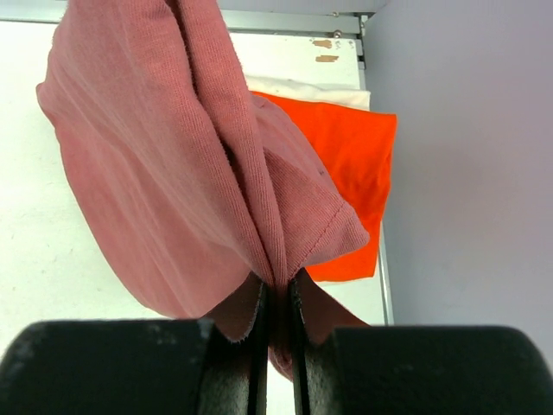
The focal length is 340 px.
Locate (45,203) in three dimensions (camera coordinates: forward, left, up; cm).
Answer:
(31.6, 22.4, 0.9)

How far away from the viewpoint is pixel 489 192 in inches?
13.59

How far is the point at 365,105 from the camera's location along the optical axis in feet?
1.289

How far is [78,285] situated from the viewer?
0.328 meters

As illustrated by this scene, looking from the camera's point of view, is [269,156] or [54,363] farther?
[269,156]

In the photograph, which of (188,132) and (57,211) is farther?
(57,211)

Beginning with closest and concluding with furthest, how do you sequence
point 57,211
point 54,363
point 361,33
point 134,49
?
point 54,363 → point 134,49 → point 57,211 → point 361,33

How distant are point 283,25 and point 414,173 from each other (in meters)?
0.244

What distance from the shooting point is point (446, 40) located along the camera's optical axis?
1.192ft

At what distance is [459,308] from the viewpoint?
0.402m

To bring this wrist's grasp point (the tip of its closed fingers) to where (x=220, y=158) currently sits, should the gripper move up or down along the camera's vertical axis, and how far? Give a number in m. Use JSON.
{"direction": "up", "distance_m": 0.035}

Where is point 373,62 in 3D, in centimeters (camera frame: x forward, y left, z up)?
(47.2, -12.6, 21.0)

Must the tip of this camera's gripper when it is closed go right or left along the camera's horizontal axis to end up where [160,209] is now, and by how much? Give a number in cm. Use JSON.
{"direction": "left", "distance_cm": 5.8}

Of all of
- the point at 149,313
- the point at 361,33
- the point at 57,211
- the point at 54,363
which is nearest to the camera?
the point at 54,363

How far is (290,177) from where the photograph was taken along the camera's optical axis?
0.402 ft

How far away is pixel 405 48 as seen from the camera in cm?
41.6

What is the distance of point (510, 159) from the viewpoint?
322 millimetres

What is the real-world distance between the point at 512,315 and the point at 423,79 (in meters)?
0.276

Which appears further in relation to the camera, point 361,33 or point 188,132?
point 361,33

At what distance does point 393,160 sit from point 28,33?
1.397ft

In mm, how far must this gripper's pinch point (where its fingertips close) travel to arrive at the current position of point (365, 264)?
260

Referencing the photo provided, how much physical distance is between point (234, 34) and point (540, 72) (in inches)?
11.82

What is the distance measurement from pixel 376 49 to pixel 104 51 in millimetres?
425

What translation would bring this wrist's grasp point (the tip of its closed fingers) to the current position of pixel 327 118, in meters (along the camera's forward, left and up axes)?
(0.205, -0.048, 0.116)

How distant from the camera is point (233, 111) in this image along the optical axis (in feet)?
0.358

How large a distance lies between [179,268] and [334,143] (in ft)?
0.770

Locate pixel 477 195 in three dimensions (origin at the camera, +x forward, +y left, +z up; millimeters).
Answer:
(359, -207, 18)
